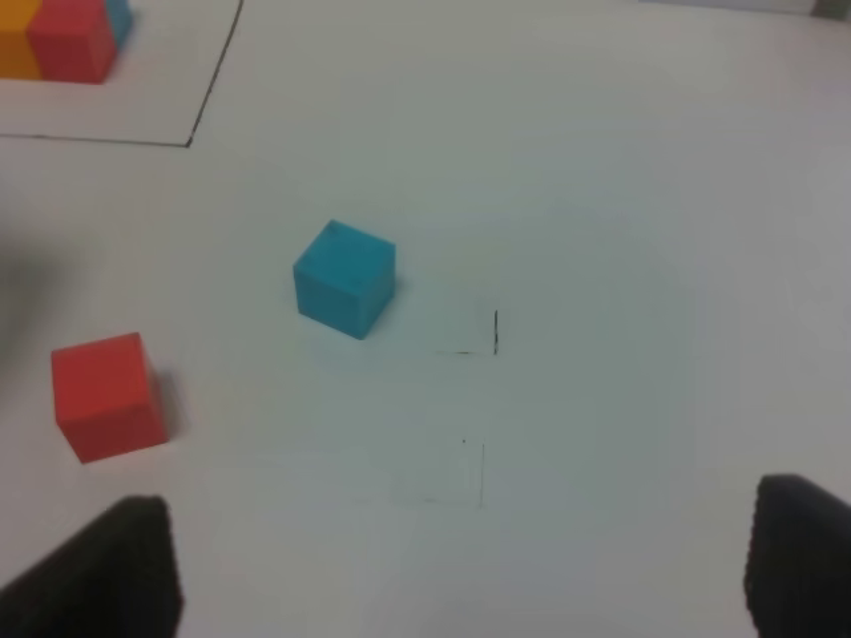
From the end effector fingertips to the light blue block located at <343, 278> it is 30.5 cm.
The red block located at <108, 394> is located 28.7 cm from the end effector's fingertips.
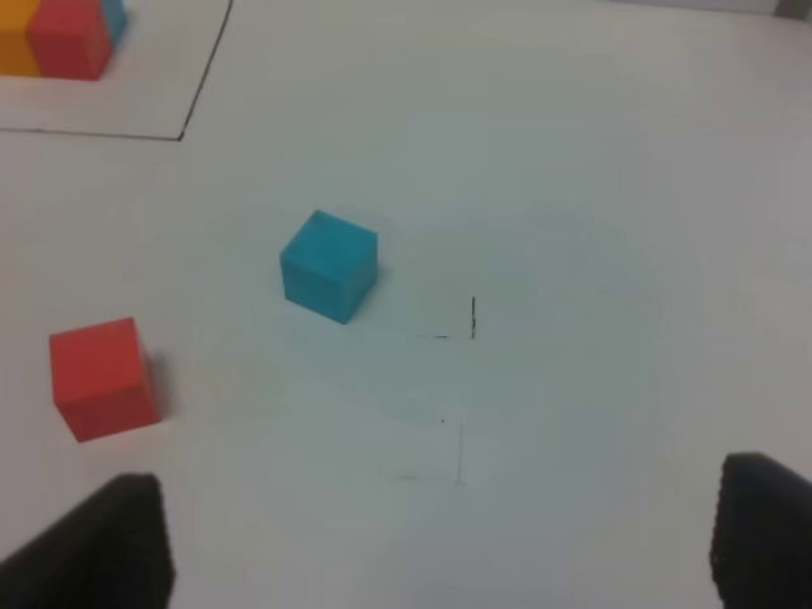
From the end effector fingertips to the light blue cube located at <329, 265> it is 30.5 cm.
